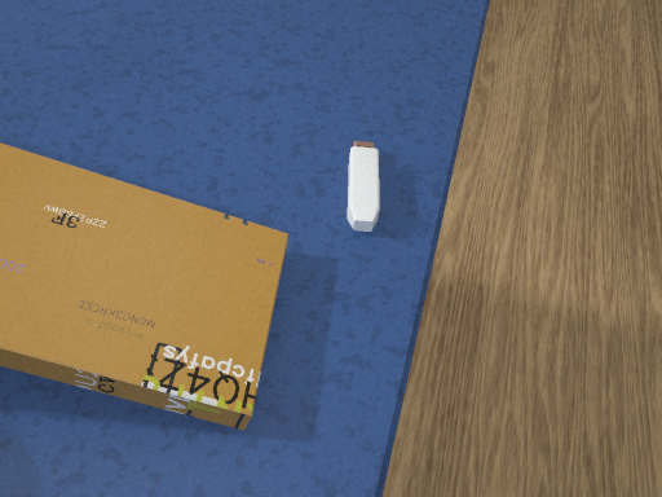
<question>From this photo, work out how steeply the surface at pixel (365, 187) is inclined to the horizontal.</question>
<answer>0 degrees</answer>
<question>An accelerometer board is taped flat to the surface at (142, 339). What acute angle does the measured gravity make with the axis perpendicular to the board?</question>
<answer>14 degrees</answer>
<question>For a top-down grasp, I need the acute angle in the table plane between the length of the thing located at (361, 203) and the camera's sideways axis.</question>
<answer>88 degrees</answer>
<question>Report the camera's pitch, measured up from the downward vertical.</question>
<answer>43 degrees</answer>
